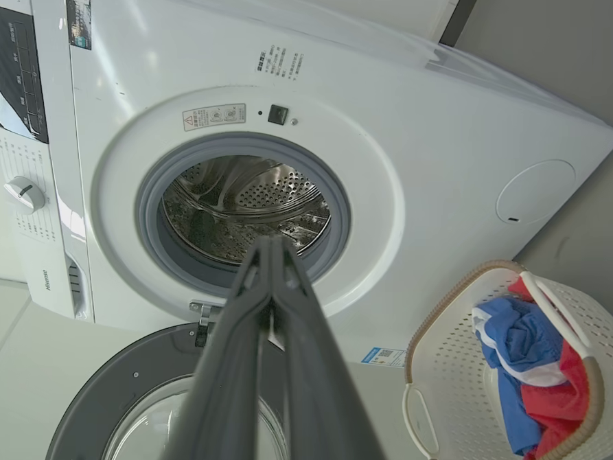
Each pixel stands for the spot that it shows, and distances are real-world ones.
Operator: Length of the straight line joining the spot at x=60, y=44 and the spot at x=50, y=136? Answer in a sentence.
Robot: They're about 4.8 inches apart.
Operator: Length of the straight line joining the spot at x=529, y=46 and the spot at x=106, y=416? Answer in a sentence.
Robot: They're about 40.1 inches apart.
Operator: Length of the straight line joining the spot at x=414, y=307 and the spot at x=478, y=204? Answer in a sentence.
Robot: They're about 9.6 inches apart.
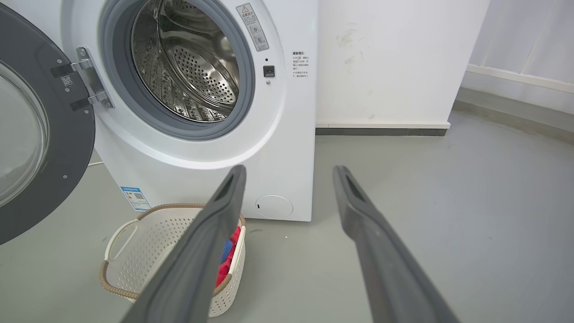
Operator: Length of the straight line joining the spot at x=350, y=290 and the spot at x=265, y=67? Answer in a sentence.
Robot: They're about 22.2 inches apart.
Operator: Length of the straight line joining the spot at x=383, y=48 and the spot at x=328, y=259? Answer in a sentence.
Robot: They're about 33.2 inches apart.
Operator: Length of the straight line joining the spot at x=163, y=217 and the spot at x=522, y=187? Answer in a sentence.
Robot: They're about 48.9 inches apart.
